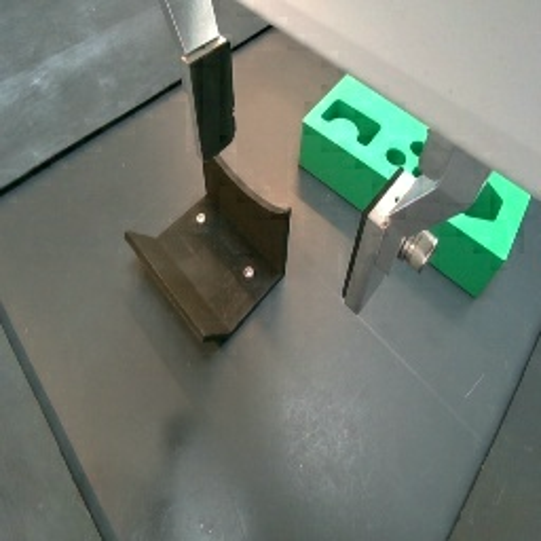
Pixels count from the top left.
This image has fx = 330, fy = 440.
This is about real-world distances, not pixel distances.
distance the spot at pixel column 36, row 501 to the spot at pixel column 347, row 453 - 23.0 cm
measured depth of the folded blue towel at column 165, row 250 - No folded blue towel in view
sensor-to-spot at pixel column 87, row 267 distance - 34.7 cm
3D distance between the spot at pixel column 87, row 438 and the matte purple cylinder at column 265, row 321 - Can't see any matte purple cylinder
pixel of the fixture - column 212, row 275
